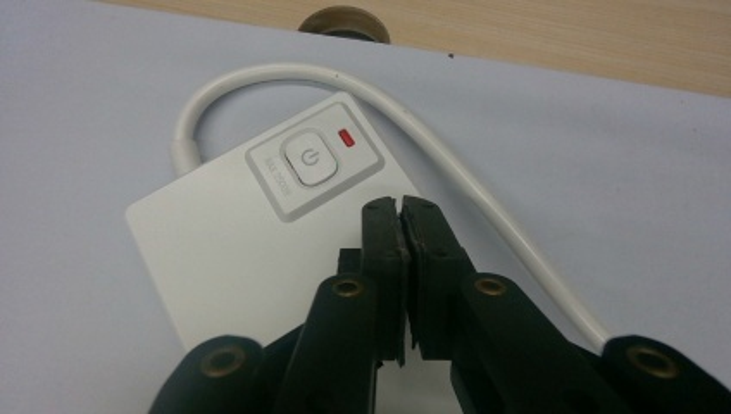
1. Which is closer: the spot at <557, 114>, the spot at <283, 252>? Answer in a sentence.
From the camera's viewpoint, the closer of the spot at <557, 114> and the spot at <283, 252> is the spot at <283, 252>.
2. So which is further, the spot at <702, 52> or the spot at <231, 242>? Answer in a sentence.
Measured from the camera, the farther of the spot at <702, 52> and the spot at <231, 242> is the spot at <702, 52>.
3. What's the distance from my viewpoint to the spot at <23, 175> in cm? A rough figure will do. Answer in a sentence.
The estimated depth of the spot at <23, 175> from the camera is 15 cm.
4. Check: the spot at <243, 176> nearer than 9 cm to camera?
no
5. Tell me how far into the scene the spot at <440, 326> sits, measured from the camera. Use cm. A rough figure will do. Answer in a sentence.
From the viewpoint of this photo, the spot at <440, 326> is 8 cm away.
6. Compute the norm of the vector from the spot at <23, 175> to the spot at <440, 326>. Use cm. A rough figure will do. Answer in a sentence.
A string stretched from the spot at <23, 175> to the spot at <440, 326> would measure 17 cm.
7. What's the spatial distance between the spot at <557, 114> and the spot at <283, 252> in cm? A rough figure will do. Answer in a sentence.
The direct distance between the spot at <557, 114> and the spot at <283, 252> works out to 12 cm.
